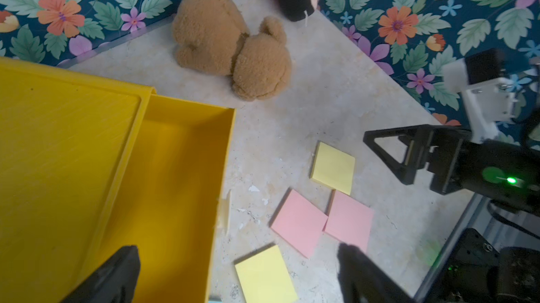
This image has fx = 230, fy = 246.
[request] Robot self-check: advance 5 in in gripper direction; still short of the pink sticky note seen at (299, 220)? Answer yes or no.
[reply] yes
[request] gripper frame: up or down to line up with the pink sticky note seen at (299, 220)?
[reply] down
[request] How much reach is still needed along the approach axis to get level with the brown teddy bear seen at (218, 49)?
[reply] 14.5 in
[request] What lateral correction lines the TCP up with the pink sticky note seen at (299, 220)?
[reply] 4.0 in right
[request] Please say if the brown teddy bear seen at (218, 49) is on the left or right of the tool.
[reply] left
